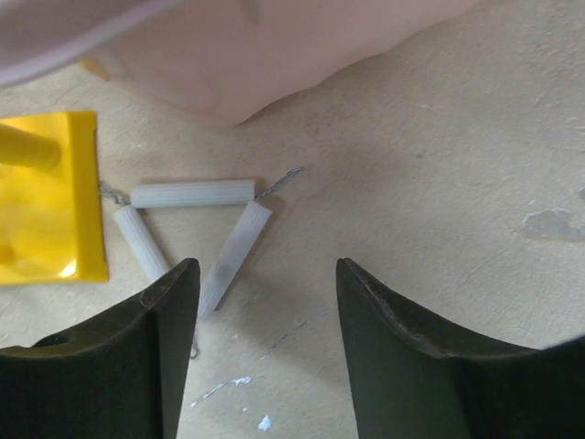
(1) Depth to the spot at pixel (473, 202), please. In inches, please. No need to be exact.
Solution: Around 7 inches.
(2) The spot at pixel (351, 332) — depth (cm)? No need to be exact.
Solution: I'd say 12 centimetres.
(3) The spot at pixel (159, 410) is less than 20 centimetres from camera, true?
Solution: yes
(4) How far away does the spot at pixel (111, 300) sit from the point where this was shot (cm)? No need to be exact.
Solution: I'd estimate 18 centimetres.
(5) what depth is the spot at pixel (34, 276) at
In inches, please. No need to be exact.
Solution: Depth: 6 inches.
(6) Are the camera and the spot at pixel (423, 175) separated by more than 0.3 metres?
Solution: no
